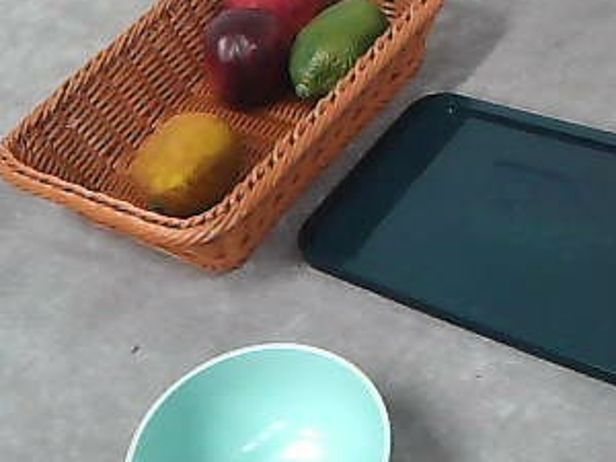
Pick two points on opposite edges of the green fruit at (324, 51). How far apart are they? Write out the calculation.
Physical size ≈ 7.8 cm
Endpoints: (293, 86), (371, 0)
Size in pixels = √((371 − 293)² + (86 − 0)²) = 116 px
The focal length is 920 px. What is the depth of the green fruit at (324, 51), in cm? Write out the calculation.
Distance = focal length × physical size / size in pixels = 920 × 7.8 / 116 = 61.9 cm
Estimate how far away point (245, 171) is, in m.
0.590
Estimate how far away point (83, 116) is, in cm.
61.3
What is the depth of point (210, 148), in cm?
55.1
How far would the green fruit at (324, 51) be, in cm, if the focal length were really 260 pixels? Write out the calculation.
Distance = focal length × physical size / size in pixels = 260 × 7.8 / 116 = 17.5 cm
